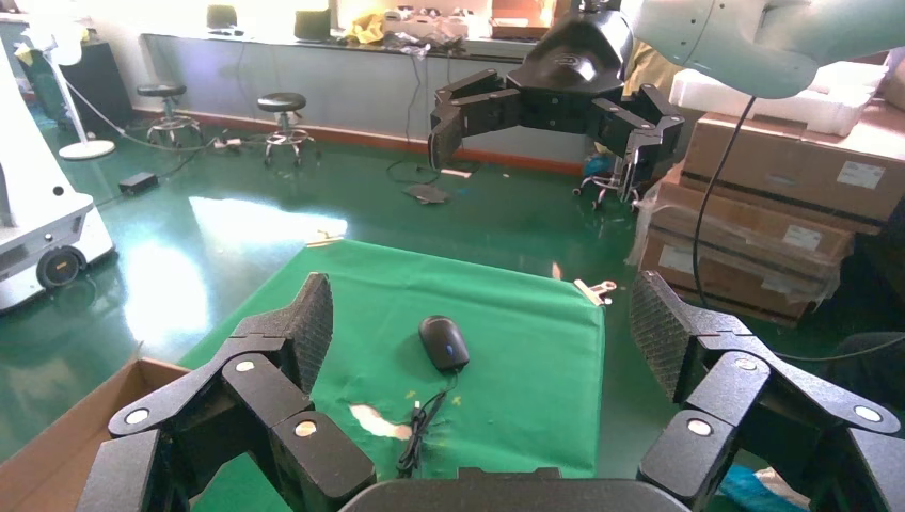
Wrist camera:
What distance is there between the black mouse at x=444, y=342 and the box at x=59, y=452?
My estimate is 46.7 centimetres.
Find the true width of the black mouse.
My estimate is 5.7 centimetres.
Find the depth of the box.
Somewhere near 51.2 centimetres.
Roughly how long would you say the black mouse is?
9.2 centimetres, roughly.
